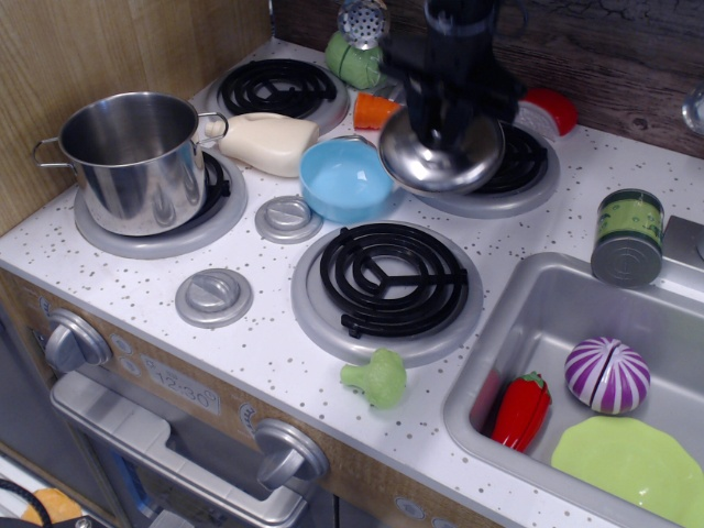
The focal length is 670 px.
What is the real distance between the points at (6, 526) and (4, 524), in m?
0.001
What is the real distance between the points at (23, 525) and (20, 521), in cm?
0.2
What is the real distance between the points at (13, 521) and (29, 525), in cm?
0.7
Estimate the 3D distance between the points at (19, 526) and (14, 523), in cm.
0.3
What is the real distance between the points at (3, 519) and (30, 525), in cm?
1.1
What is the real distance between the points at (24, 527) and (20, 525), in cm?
0.2
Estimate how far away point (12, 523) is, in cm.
25.9
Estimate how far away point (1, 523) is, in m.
0.259
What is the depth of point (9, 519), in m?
0.260
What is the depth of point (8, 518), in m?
0.260
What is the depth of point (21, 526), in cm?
25.8
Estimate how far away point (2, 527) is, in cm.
25.8
